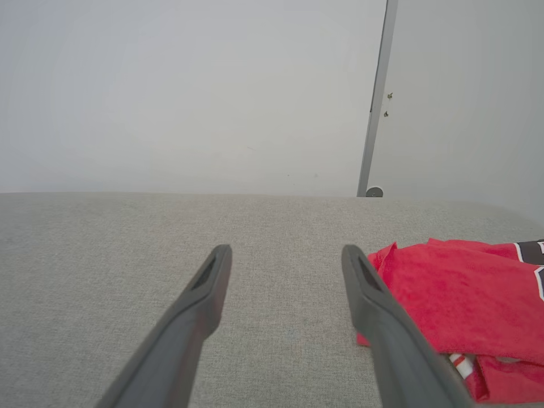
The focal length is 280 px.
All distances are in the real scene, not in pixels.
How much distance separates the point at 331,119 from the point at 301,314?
1.478ft

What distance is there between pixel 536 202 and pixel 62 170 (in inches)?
46.97

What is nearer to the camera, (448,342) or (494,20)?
(448,342)

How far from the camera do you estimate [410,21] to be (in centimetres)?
53.8

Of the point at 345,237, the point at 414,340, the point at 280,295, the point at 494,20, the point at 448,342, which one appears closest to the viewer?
the point at 414,340

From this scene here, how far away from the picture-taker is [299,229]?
360 mm

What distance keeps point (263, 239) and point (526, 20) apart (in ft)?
2.19

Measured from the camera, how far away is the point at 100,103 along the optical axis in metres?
0.61

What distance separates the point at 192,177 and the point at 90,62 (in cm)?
29.4

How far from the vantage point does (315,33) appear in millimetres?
523

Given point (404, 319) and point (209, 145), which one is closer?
point (404, 319)

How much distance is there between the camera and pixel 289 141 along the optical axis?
0.62 metres

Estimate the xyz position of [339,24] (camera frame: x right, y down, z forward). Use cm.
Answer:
(12.1, -32.2, 51.3)

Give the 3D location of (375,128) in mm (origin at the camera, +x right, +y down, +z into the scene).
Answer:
(233, -169, 627)

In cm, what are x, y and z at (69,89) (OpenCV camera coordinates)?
(-42.1, -23.9, 60.4)

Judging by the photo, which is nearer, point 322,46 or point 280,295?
point 280,295

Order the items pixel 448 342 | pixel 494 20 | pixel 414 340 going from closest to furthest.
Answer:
pixel 414 340, pixel 448 342, pixel 494 20

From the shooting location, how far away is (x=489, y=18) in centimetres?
52.4

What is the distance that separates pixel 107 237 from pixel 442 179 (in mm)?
714

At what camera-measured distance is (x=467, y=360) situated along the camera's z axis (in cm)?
19.5

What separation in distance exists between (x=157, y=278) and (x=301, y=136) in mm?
430

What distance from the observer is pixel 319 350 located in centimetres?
21.7

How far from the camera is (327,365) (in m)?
0.21
